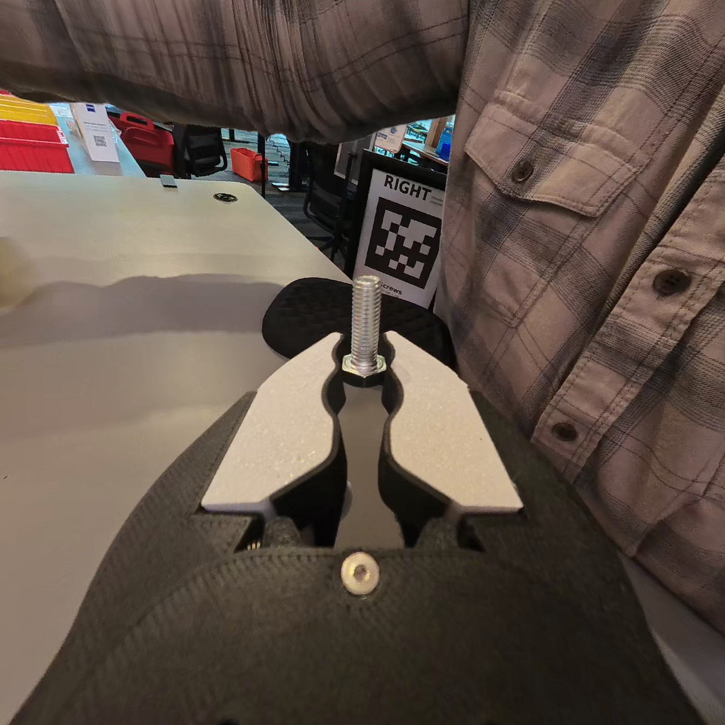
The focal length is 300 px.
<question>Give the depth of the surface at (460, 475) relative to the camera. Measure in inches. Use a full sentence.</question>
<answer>Seen from the camera, the surface at (460, 475) lies at a depth of 2.7 in.</answer>
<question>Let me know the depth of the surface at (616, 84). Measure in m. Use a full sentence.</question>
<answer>From the viewpoint of this photo, the surface at (616, 84) is 0.166 m away.</answer>
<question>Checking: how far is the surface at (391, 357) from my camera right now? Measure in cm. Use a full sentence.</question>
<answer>Measured from the camera, the surface at (391, 357) is 11.0 cm away.</answer>
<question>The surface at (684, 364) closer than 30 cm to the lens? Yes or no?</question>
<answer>Yes</answer>
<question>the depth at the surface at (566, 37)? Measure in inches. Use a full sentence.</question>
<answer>The distance from the camera to the surface at (566, 37) is 7.0 in.</answer>
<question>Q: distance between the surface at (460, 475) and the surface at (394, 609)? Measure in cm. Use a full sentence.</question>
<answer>The surface at (460, 475) and the surface at (394, 609) are 3.1 cm apart.</answer>
